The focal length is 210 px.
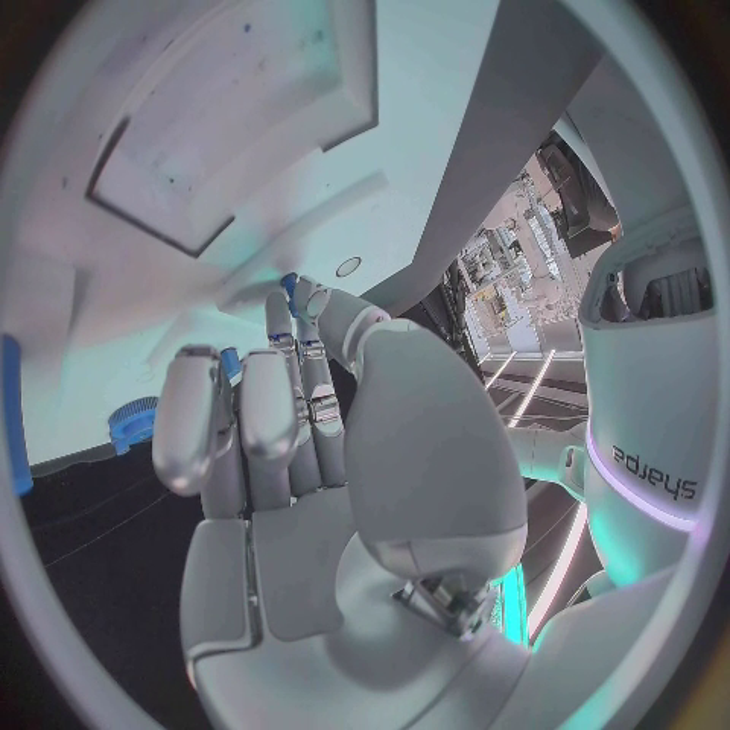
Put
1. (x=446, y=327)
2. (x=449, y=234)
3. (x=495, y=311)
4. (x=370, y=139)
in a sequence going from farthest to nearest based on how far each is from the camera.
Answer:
(x=495, y=311) → (x=446, y=327) → (x=449, y=234) → (x=370, y=139)

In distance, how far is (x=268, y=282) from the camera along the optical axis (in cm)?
11.4

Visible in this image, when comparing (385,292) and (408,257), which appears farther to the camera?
(385,292)

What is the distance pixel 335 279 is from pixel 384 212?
61 millimetres

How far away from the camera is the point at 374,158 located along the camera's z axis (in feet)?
0.25

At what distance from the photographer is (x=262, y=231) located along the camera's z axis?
3.05 inches

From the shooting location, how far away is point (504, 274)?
2601 mm

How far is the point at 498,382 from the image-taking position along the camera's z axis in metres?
3.71

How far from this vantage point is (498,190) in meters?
0.18

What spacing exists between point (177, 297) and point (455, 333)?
0.73 meters

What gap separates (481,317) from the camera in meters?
3.09

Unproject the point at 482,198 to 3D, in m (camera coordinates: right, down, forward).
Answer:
(0.140, -0.149, 0.178)

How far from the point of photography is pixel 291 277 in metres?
0.12

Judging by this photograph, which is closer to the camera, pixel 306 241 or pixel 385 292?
pixel 306 241

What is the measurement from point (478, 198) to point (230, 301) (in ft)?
0.80

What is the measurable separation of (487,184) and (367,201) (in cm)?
15.5

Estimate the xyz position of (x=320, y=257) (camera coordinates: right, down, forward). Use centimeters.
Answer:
(-2.4, -5.4, 12.4)
